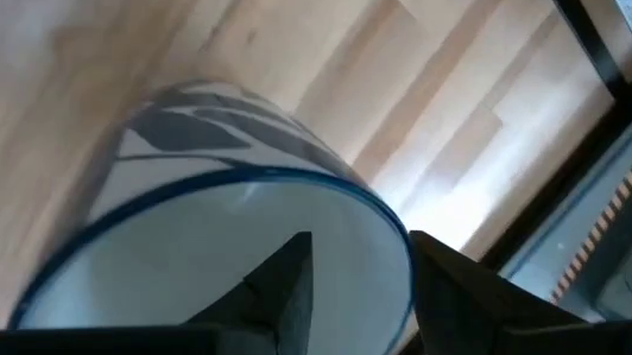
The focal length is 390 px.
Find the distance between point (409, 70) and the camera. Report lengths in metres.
Roughly 0.186m

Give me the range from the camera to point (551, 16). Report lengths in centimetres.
Roughly 20.1cm

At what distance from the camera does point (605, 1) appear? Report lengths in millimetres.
Roughly 208mm

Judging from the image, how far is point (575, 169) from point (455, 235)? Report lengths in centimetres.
Roughly 9.6cm

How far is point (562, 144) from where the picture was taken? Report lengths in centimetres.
Roughly 25.0cm

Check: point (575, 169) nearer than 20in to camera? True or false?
True

